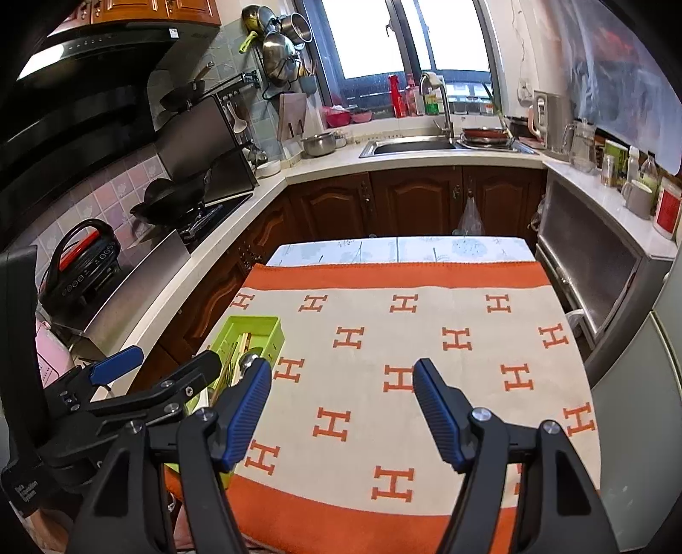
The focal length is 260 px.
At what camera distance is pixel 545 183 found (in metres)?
0.753

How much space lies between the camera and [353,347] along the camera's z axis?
40.8cm

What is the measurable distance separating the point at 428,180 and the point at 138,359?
102.1 centimetres

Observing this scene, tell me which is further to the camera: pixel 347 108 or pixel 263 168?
pixel 347 108

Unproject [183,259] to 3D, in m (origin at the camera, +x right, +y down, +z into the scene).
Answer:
(-0.407, -0.087, 0.575)

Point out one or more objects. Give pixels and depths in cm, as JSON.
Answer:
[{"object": "orange-and-cream blanket", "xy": [426, 341], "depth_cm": 38.5}, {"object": "tray", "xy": [273, 336], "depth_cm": 40.5}]

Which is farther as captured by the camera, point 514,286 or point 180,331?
point 180,331

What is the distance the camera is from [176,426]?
2.81 inches

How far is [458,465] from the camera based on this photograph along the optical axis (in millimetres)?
62

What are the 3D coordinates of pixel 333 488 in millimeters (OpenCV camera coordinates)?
(-10, 232, 246)

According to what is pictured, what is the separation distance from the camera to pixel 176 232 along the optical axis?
55.0cm

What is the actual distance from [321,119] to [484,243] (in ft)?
3.961

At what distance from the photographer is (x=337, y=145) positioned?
124.1 centimetres

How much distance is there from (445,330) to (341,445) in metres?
0.235

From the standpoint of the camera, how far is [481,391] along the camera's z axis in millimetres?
298

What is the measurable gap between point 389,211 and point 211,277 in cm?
73.1

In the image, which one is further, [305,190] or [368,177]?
[305,190]

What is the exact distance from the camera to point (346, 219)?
108.7 centimetres
